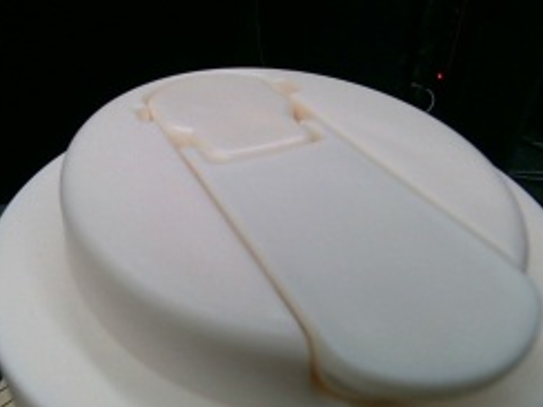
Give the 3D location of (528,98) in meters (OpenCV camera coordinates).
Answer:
(0.714, -0.296, 1.451)

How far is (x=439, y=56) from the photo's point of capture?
6.304ft

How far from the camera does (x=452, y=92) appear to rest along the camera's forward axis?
1.864m

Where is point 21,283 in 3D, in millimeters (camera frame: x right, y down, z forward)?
(-37, 12, 68)

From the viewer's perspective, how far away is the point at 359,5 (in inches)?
56.89

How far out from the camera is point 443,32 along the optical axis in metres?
1.863

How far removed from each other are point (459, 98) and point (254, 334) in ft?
6.275

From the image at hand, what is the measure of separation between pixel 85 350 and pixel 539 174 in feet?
7.125

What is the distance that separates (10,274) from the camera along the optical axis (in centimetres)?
6.9

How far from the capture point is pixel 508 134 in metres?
1.546

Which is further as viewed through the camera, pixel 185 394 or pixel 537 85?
pixel 537 85

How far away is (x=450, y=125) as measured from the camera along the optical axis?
189.5 centimetres

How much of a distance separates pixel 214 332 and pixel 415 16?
154.6 centimetres

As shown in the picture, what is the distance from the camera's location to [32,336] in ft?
0.205

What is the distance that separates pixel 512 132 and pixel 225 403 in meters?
1.644

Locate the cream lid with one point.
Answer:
[292,288]

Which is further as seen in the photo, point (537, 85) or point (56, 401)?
point (537, 85)
